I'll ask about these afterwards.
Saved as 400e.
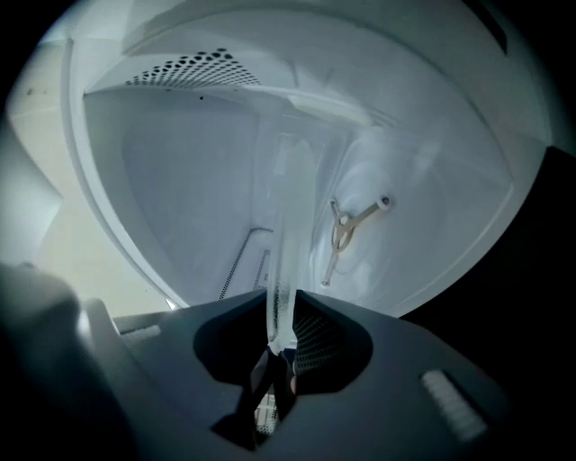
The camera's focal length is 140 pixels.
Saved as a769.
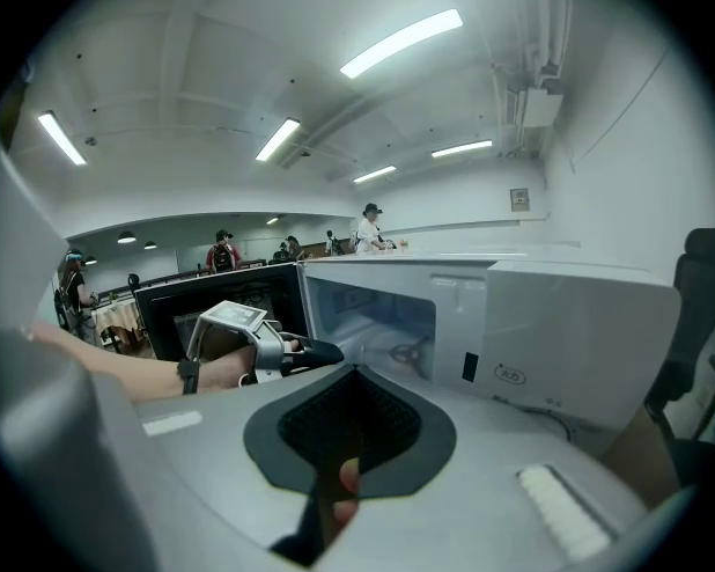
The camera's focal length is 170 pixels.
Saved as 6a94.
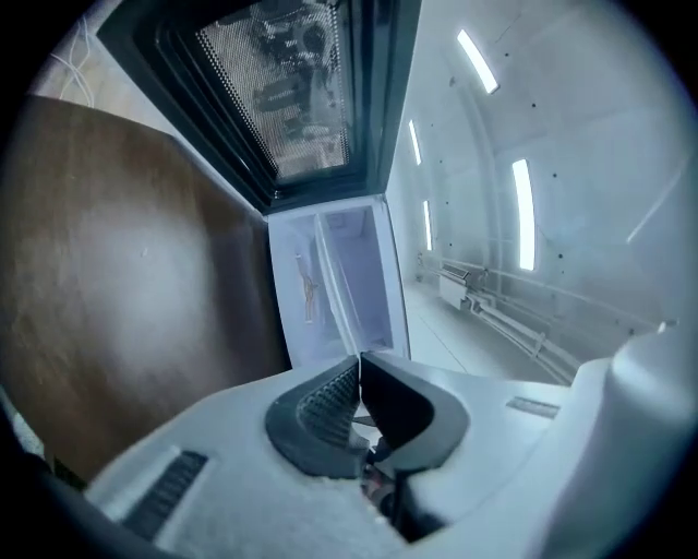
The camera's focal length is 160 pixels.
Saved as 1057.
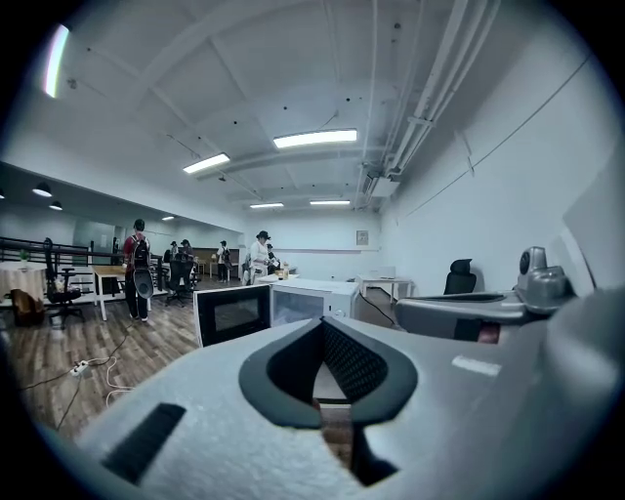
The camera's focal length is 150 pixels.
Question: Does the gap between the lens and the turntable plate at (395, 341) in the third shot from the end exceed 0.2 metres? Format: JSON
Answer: {"value": true}

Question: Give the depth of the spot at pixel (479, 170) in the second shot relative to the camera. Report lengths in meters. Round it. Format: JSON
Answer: {"value_m": 3.50}

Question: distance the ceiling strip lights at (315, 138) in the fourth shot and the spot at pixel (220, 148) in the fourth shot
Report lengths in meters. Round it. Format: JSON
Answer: {"value_m": 2.73}

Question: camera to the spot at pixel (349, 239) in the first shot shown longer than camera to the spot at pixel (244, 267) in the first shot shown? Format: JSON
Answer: {"value": false}

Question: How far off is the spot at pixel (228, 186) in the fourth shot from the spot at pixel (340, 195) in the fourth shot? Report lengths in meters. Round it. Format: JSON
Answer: {"value_m": 3.98}

